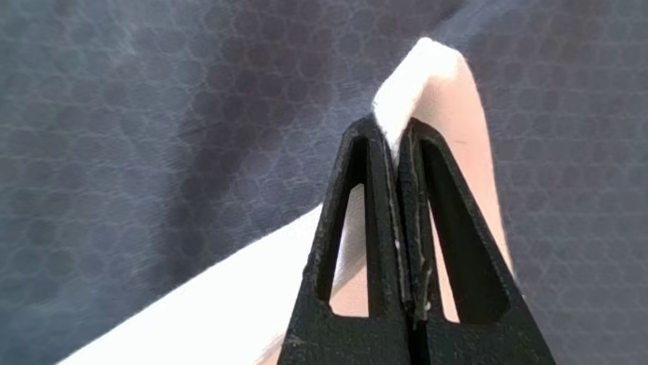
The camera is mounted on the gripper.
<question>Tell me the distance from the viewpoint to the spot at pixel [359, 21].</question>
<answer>0.171 meters or so.</answer>
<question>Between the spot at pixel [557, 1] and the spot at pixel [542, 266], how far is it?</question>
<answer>The distance is about 0.080 meters.</answer>
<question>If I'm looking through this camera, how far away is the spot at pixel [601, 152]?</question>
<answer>It's 0.180 meters away.</answer>
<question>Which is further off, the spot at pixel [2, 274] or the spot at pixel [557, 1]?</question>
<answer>The spot at pixel [557, 1] is the farther one.</answer>
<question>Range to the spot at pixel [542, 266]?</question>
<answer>That's 0.177 meters.</answer>
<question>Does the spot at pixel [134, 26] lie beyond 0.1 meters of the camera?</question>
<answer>Yes.</answer>
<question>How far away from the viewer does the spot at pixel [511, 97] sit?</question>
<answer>Depth: 0.177 meters.</answer>
